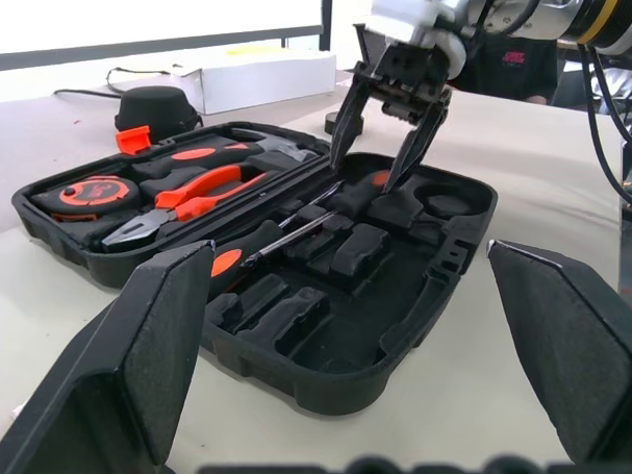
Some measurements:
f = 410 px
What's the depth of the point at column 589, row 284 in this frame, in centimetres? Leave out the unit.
7.1
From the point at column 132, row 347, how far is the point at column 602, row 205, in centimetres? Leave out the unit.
43.2
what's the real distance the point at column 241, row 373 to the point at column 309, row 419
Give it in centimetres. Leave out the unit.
3.7
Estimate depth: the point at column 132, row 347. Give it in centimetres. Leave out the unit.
6.2
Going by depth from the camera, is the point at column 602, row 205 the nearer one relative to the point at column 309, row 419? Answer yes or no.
No.
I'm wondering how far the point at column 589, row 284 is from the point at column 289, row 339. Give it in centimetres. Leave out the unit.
14.6
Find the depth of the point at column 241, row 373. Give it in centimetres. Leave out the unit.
18.6
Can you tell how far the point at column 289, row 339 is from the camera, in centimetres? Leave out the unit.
19.7
